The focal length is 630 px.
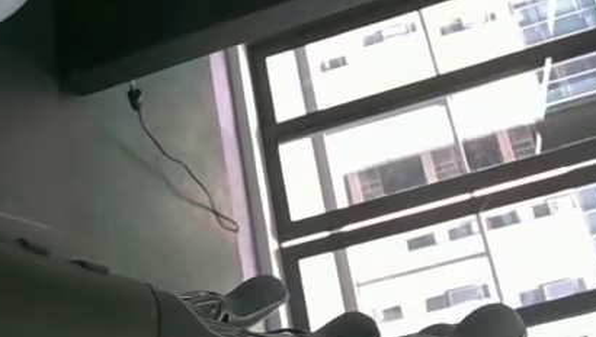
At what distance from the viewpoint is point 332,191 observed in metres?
3.19

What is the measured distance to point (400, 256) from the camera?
9.687ft

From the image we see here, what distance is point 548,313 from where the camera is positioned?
260.3 centimetres

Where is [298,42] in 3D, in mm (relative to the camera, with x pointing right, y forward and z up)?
(14, 3570, 713)

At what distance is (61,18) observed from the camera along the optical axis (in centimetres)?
55.5

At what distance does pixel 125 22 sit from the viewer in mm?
533

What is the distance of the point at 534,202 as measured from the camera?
2766 millimetres

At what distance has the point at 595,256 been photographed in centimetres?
258.8

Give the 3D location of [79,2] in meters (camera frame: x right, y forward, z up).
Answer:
(-0.185, 0.554, 0.142)

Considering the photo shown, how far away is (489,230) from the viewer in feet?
9.24

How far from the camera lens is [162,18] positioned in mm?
522
